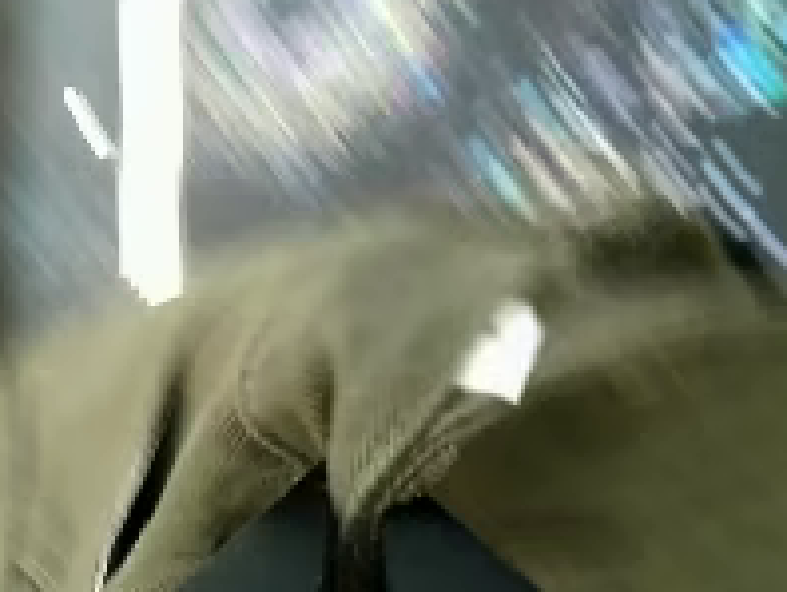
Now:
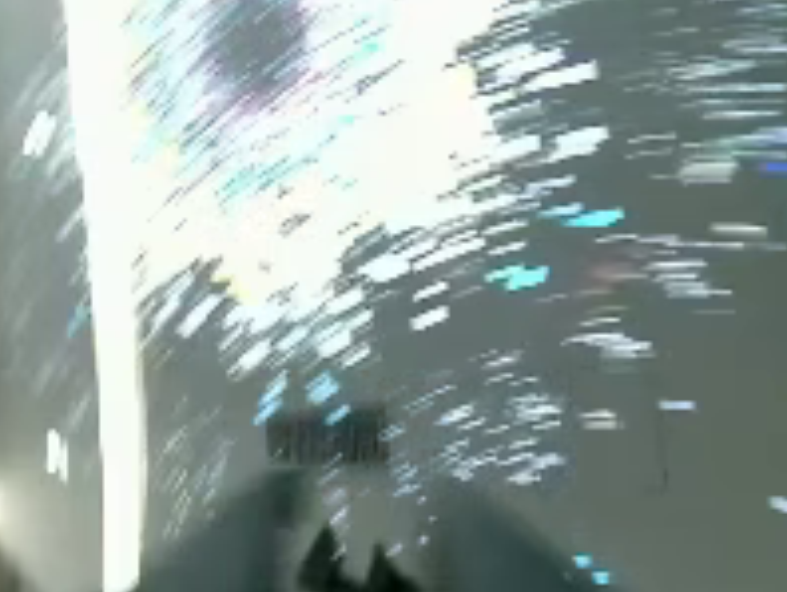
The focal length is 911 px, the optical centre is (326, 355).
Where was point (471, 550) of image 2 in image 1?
on the gripper
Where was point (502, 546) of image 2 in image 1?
on the gripper
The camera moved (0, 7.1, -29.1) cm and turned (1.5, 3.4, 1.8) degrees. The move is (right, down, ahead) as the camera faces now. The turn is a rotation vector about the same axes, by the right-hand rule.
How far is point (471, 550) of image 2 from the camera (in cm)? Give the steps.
Same point in image 1: it moves with the camera, so can't triangulate
Estimated depth ≈ 13.4 cm
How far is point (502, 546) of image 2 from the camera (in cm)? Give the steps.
Same point in image 1: it moves with the camera, so can't triangulate
Estimated depth ≈ 13.2 cm
